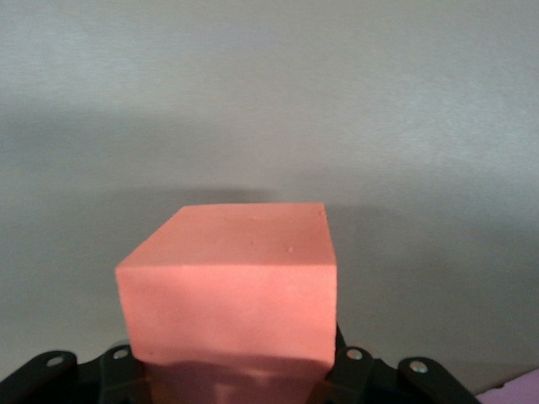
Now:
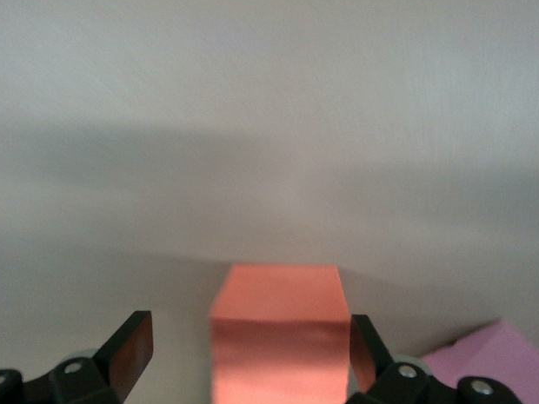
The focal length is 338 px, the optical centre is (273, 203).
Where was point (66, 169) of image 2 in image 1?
[157, 217]
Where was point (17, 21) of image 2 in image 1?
[128, 76]
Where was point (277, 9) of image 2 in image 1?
[380, 87]
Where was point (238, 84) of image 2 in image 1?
[336, 150]
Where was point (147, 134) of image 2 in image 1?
[243, 189]
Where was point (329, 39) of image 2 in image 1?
[423, 117]
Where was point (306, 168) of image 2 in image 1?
[389, 228]
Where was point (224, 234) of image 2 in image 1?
hidden
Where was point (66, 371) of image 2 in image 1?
on the gripper
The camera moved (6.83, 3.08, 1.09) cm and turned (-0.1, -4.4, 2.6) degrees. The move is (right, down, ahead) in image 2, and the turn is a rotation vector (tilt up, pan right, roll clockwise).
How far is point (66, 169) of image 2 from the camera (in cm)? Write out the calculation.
Same point in image 1: (157, 217)
Lens distortion: small
Corrected for the turn = (157, 217) rotated by (0.1, 4.4, -2.6) degrees = (186, 221)
Disparity in x = 186 − 66 = 120 px
Pixels from centre = 186 − 273 = -87 px
Depth = (focal length × move right − pixels from centre × move ahead) ÷ disparity = (338 × 6.83 − (-87) × 1.09) ÷ 120 = (2308.54 − (-94.83)) ÷ 120 = 2403.37 ÷ 120 = 20.0 cm
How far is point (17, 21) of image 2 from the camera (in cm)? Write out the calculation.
Same point in image 1: (128, 76)
Lens distortion: small
Corrected for the turn = (128, 76) rotated by (0.1, 4.4, -2.6) degrees = (152, 85)
Disparity in x = 152 − 17 = 135 px
Pixels from centre = 152 − 273 = -121 px
Depth = (focal length × move right − pixels from centre × move ahead) ÷ disparity = (338 × 6.83 − (-121) × 1.09) ÷ 135 = (2308.54 − (-131.89)) ÷ 135 = 2440.43 ÷ 135 = 18.1 cm
